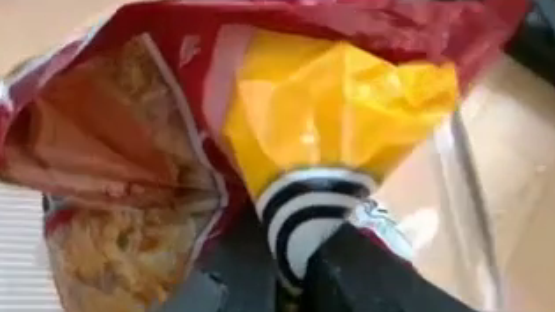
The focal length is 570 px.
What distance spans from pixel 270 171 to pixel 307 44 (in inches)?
0.87

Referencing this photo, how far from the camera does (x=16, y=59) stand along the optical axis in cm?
25.5

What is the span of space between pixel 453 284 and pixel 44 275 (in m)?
0.17

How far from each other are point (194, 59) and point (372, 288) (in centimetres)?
5.0

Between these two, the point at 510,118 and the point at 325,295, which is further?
the point at 510,118

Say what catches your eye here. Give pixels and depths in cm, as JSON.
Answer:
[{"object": "red packet", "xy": [180, 133], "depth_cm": 10.4}]

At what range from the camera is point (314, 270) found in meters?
0.08

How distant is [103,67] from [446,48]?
62 mm

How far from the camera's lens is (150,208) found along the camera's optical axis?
11.1cm

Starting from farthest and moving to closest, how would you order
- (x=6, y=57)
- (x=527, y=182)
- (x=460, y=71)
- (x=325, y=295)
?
(x=527, y=182)
(x=6, y=57)
(x=460, y=71)
(x=325, y=295)

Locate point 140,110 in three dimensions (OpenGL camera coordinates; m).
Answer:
(-0.026, 0.009, -0.106)

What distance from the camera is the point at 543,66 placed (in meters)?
0.33

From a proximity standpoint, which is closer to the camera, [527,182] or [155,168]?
[155,168]

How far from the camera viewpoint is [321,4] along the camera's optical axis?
93mm

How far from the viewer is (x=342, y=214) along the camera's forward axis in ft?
0.29

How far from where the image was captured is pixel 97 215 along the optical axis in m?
0.12

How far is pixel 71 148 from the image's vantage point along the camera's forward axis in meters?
0.11

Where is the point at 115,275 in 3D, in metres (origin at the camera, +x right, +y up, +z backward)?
(-0.033, -0.024, -0.114)
